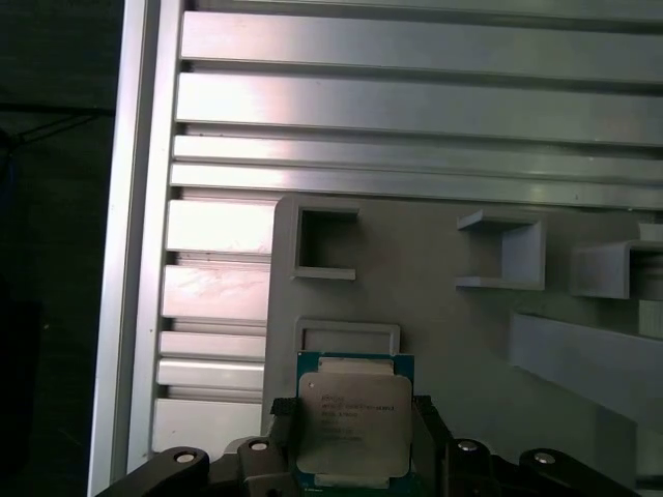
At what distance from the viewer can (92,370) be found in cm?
107.9

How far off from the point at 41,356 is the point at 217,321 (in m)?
1.114

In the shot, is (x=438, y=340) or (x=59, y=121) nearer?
(x=438, y=340)

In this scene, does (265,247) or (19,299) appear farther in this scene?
(19,299)

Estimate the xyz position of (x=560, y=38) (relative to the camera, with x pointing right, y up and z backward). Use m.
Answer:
(0.145, 0.134, -0.255)

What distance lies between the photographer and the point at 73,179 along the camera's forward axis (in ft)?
3.665

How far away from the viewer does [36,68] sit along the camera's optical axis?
114.2 centimetres

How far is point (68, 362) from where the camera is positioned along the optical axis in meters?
1.081

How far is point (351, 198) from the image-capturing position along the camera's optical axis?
9.87 inches

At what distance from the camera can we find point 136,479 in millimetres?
94

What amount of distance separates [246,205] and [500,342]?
171mm

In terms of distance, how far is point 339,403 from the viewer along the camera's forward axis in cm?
15.2

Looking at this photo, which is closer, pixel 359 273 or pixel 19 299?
pixel 359 273

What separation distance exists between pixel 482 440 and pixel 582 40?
0.252 m

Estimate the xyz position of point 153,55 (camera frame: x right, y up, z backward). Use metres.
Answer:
(-0.110, 0.124, -0.256)

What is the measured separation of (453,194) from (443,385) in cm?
11.4

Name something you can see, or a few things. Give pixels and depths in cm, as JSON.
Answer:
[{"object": "cpu", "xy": [352, 421], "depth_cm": 15.1}]

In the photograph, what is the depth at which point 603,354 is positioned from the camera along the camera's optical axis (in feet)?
0.527
